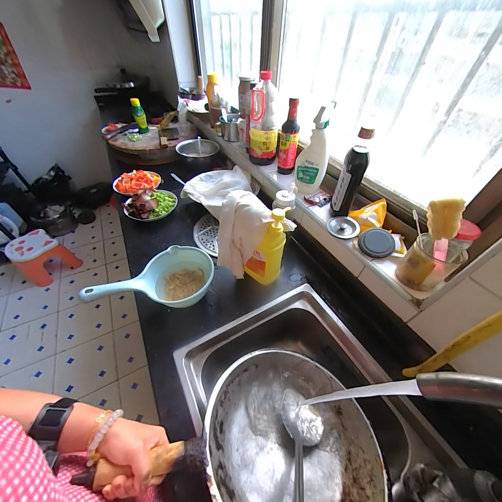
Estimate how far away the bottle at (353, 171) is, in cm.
56.4
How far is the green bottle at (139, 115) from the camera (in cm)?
115.4
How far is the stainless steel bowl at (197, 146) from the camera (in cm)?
108.8
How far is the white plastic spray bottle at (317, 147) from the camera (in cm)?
65.1
